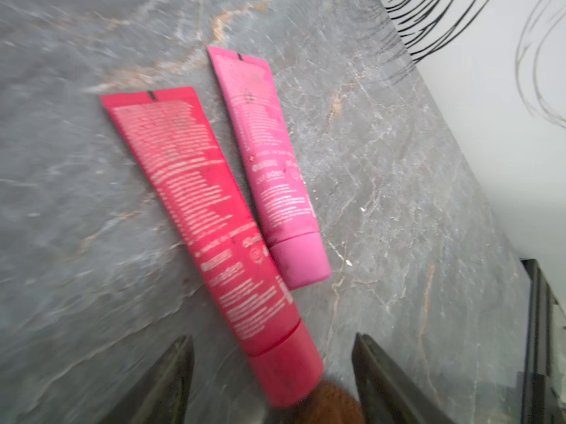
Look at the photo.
If y grows downward from the top of the photo, does the cap at (x=287, y=369) have a bigger y than the red toothpaste tube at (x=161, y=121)? Yes
The gripper is over the red toothpaste tube and must go to the cap at (x=287, y=369). Which way across the image should it move, left or right? Right
A person faces the camera. To push the red toothpaste tube toward the cap at (x=287, y=369), which way should they slide it, their left or right? Left
If this image loads line by line from the bottom up, which of the red toothpaste tube or the cap at (x=287, y=369) appears on screen first? The cap
